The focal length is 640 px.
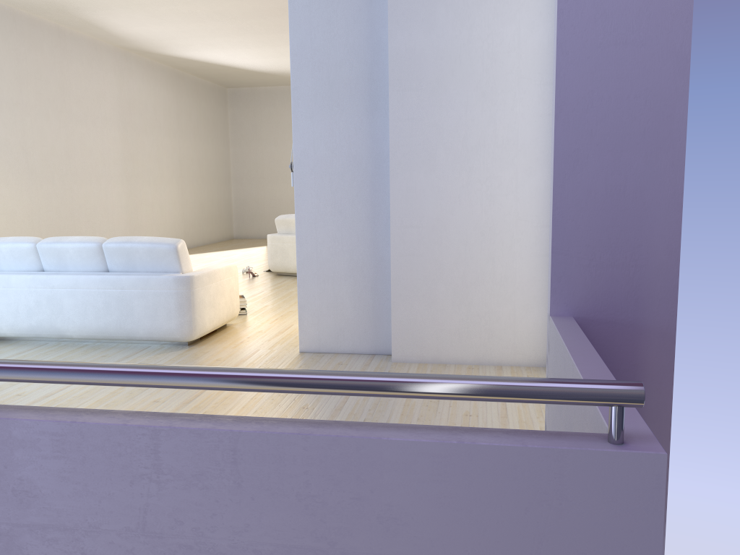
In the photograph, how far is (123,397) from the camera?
3.81 m

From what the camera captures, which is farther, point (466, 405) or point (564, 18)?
point (466, 405)

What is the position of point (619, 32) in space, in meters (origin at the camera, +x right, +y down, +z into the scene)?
(0.79, -0.77, 2.02)

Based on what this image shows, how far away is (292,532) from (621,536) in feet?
1.93

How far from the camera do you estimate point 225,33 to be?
388 inches

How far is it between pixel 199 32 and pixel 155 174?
3.14 m

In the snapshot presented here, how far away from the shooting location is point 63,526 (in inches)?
50.7

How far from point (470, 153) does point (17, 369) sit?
3369mm

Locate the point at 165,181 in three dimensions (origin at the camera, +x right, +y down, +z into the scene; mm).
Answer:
(-3923, -1840, 12315)

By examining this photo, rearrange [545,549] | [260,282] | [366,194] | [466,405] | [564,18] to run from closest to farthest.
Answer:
[545,549] < [564,18] < [466,405] < [366,194] < [260,282]

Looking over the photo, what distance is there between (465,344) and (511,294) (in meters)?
0.46

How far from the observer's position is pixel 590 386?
1.09 meters

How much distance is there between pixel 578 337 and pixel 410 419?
1.67m

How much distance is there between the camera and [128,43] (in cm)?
1042

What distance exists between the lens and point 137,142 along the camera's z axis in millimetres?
11298

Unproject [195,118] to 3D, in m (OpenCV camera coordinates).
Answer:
(-3.69, -3.37, 13.56)

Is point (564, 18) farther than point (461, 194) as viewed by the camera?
No

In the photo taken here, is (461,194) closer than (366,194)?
Yes

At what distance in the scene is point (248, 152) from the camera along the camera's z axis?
1536 cm

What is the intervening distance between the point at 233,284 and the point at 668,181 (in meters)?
4.19

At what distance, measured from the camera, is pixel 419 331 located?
442 centimetres

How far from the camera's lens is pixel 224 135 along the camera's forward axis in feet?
49.5

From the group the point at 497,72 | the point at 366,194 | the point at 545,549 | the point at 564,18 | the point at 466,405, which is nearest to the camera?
the point at 545,549
